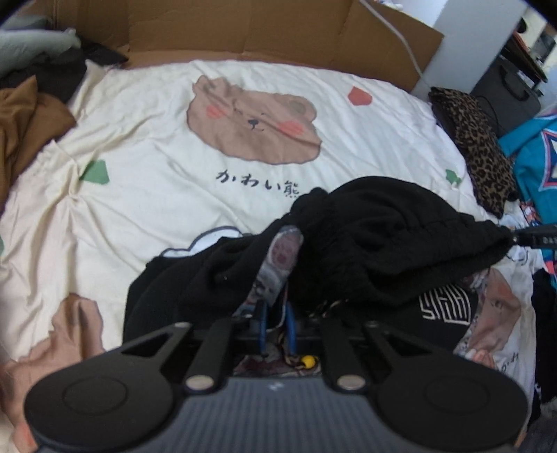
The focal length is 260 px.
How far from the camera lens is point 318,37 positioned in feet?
1.366

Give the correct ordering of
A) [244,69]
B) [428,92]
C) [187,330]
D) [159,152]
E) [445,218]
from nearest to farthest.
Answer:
[187,330], [445,218], [159,152], [244,69], [428,92]

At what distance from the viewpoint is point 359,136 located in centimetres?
37.0

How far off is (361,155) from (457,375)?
1.145 ft

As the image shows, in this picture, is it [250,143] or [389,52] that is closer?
[250,143]

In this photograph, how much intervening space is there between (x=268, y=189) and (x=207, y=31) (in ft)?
1.526

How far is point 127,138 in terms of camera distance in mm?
277

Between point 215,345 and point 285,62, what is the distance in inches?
23.09

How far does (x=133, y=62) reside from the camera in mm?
394

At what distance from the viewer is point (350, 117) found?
15.23 inches

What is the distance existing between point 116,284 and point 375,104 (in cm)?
51.2

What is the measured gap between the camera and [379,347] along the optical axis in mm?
72

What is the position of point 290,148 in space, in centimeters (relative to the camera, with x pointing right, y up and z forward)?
(2.0, 12.7, 32.2)

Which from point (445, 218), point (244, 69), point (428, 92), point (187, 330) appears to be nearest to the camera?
point (187, 330)

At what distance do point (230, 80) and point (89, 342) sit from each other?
1.416 feet

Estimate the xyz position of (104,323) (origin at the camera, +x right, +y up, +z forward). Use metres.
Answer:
(-0.157, -0.072, 0.190)

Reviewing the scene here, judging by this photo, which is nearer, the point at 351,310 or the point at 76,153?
the point at 351,310

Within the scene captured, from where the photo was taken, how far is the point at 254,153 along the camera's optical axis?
30.6 centimetres

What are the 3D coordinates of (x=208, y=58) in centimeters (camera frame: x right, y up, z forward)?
(-14.5, 40.1, 43.1)

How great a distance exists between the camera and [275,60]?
1.525 ft

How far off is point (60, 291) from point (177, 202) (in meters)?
0.158

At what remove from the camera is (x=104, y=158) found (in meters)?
0.260
